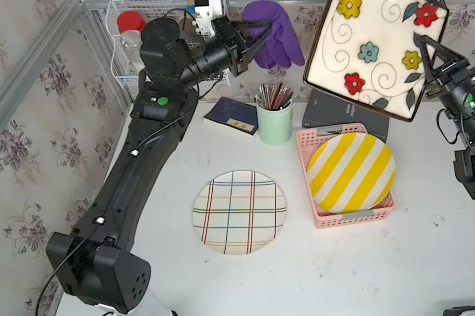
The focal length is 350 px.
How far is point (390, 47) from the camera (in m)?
0.59
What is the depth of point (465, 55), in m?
1.15
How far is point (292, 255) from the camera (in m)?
0.89
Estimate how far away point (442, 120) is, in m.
0.61
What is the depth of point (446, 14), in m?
0.60
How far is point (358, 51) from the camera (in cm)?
58.1
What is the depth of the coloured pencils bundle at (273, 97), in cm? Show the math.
Endpoints: (253, 97), (293, 97)
True size ≈ 11.9 cm
Size in pixels = 293 − 253 = 40 px
Depth = focal length × true size / size in pixels = 350 × 11.9 / 40 = 104.1 cm
